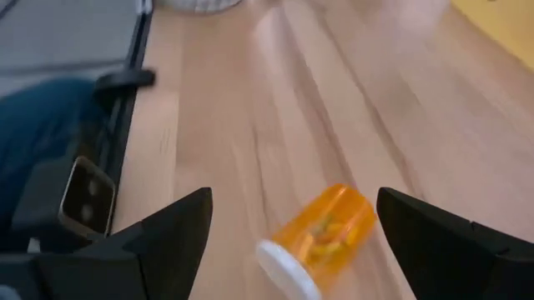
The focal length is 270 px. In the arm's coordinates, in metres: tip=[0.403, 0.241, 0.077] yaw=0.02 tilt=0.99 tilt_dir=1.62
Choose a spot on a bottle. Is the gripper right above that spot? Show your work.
Bottle: at (316, 237)
Going straight down, the gripper lands at: (291, 234)
Gap right in the picture ≈ 0.013 m
Gap up in the picture ≈ -0.001 m
Picture right, in the arm's axes = (cos(yaw), sin(yaw)) = (cos(0.02), sin(0.02)) = (1.000, 0.020)
Picture up, in the arm's axes = (-sin(yaw), cos(yaw)) = (-0.020, 1.000)
Move = gap right × picture right + gap up × picture up = 0.013 × (1.000, 0.020) + (-0.001) × (-0.020, 1.000) = (0.013, -0.001) m
New position = tip + move = (0.403, 0.241) + (0.013, -0.001) = (0.416, 0.240) m
Length of the move = √(0.013² + (-0.001)²) = 0.013 m
Lined up (within 0.02 m)? 0.013 < 0.02, so yes
